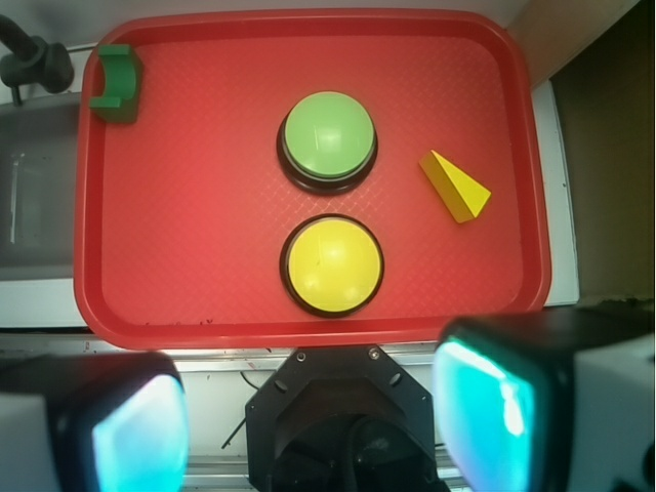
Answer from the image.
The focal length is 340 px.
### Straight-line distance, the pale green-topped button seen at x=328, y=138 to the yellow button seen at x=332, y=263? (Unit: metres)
0.105 m.

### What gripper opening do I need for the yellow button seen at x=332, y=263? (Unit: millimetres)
75 mm.

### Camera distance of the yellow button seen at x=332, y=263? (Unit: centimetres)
27.5 cm.

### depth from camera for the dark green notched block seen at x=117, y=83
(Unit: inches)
11.9 in.

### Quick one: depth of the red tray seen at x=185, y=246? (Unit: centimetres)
30.9 cm.

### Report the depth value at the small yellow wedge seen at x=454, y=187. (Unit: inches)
11.3 in.

